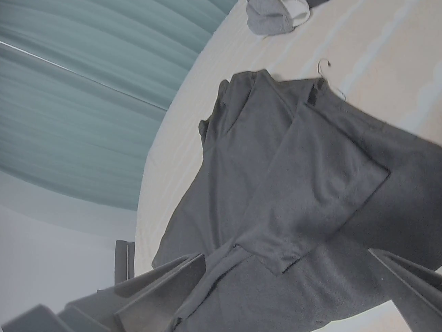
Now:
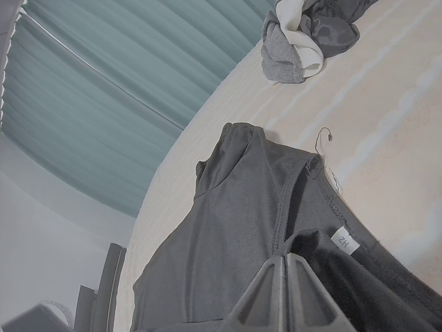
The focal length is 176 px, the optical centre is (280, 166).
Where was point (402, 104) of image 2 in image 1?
[384, 32]
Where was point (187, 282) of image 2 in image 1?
[213, 226]
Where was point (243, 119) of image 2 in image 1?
[241, 70]
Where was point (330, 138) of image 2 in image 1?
[329, 64]
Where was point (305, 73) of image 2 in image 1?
[294, 23]
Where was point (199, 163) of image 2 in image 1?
[201, 122]
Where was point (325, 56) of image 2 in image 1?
[310, 6]
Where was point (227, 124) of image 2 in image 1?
[223, 82]
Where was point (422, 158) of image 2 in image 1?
[405, 63]
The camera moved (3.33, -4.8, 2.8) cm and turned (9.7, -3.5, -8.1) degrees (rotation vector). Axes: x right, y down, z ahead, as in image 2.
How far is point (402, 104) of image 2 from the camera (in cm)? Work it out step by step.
In image 1: (384, 32)
Lens distortion: too large to triangulate
Depth by eye ≈ 13.0 cm
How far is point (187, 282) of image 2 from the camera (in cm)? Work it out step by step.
In image 1: (213, 226)
Lens distortion: too large to triangulate
Depth by eye ≈ 20.5 cm
